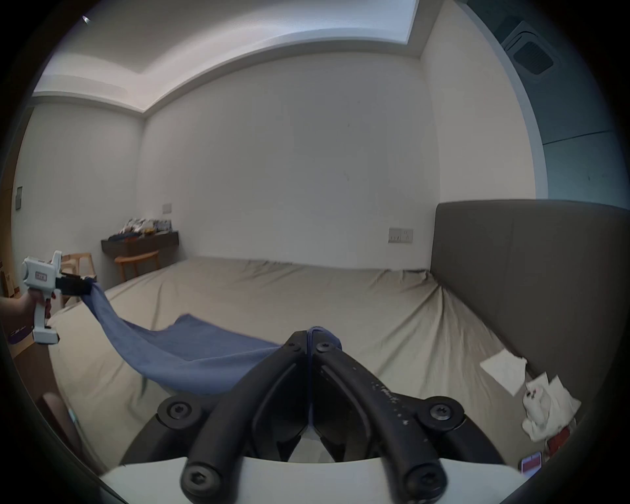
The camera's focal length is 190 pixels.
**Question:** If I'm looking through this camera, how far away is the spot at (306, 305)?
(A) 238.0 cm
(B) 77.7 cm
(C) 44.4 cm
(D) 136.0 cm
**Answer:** (B)

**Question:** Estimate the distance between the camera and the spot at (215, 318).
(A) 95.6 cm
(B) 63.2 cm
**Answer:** (B)

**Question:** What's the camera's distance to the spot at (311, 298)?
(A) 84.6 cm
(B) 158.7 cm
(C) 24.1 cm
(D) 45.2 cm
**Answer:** (A)

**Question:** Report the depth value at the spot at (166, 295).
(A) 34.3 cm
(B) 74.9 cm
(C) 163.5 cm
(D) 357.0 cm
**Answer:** (B)

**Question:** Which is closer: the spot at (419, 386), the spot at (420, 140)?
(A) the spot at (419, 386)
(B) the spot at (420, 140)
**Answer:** (A)

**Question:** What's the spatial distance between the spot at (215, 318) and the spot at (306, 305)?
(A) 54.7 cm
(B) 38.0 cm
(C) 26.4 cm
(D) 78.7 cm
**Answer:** (B)

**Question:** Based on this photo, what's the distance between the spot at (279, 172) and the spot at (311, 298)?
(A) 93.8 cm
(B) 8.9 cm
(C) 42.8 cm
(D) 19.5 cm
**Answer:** (A)

